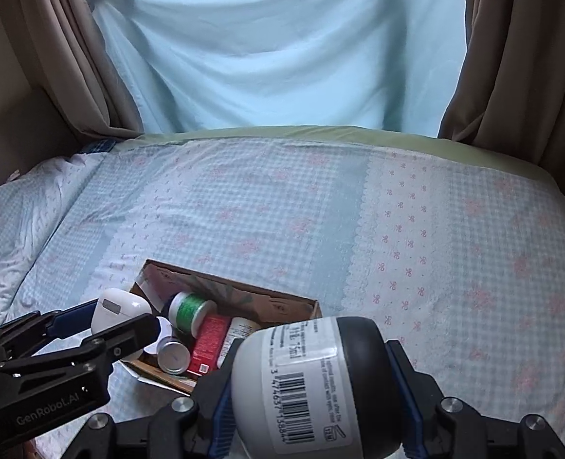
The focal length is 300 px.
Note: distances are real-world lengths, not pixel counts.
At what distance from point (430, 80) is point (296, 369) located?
0.961 m

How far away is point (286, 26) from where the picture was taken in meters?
0.769

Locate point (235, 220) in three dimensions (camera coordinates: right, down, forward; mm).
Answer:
(-100, -20, 633)

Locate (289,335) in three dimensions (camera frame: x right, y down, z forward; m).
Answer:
(0.002, 0.032, 0.086)

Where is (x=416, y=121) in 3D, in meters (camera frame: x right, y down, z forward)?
(0.437, -0.381, 0.889)

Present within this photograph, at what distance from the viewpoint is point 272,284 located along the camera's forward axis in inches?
20.33

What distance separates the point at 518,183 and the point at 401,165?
29.1 cm

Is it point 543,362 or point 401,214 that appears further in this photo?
point 401,214

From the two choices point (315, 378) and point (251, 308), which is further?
point (251, 308)

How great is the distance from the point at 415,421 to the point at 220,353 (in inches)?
15.98

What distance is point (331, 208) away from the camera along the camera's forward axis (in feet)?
1.958

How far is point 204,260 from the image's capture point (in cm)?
58.5

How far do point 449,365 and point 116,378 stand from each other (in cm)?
59.4

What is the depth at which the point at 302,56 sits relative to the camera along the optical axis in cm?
83.4

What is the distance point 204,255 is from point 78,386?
19.74 inches

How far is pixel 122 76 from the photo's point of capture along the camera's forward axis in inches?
41.48

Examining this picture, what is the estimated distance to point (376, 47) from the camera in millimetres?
739

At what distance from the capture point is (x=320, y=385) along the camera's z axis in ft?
0.227

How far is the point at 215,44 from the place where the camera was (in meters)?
0.879

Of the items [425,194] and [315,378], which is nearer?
[315,378]

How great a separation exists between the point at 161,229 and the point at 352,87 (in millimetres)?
709

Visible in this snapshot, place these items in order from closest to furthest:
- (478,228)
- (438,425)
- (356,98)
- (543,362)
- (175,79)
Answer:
(438,425)
(543,362)
(478,228)
(356,98)
(175,79)

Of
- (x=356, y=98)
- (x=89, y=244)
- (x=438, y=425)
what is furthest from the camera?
(x=356, y=98)
